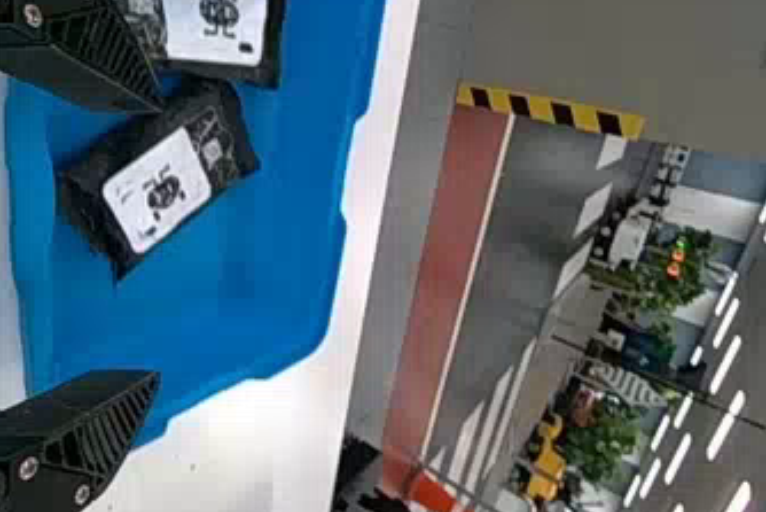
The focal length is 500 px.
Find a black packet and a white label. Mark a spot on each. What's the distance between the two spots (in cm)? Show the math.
Black packet: at (170, 159), depth ≈ 29.8 cm
White label: at (159, 189), depth ≈ 29.7 cm
Gap in the image plane ≈ 1.9 cm
Depth gap = 29.8 - 29.7 = 0.1 cm
Distance = √(gap in the image plane² + depth gap²) = √(1.9² + 0.1²) = 1.9 cm
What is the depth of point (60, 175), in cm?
26.4
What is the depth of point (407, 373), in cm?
315.3
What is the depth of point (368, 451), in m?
2.176
